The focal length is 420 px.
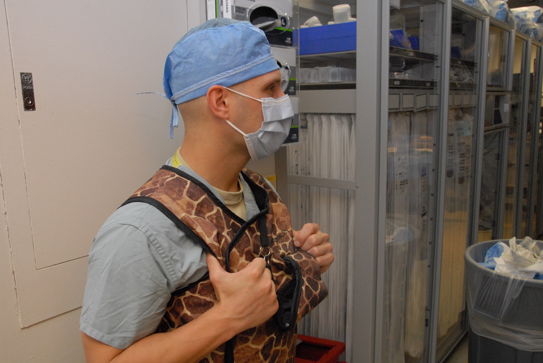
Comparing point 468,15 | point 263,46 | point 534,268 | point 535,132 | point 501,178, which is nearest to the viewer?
point 263,46

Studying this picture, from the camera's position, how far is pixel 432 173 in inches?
97.1

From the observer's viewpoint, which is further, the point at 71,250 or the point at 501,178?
the point at 501,178

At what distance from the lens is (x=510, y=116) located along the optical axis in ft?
11.7

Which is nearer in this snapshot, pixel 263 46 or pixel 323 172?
pixel 263 46

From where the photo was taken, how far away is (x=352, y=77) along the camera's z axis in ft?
6.91

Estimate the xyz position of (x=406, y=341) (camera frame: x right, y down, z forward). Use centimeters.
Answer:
(79, 94, 246)

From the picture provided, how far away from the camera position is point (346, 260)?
2.28m

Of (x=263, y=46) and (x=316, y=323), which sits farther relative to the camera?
(x=316, y=323)

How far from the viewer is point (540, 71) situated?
4.25 metres

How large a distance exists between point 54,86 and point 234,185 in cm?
55

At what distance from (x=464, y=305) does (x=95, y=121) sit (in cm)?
296

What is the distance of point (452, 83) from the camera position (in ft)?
8.35

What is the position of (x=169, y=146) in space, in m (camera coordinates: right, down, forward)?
(-0.36, -0.12, 1.49)

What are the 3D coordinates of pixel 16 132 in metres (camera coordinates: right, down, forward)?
(-0.65, -0.13, 1.07)

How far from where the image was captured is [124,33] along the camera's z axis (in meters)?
1.30

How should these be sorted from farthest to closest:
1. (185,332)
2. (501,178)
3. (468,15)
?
(501,178)
(468,15)
(185,332)

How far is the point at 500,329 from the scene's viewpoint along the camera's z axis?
1872 mm

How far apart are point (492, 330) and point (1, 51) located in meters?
2.13

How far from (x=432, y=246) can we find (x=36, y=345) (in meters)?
2.13

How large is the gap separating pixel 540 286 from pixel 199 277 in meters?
1.44

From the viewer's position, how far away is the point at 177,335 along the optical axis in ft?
2.94

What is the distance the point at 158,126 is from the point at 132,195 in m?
0.49
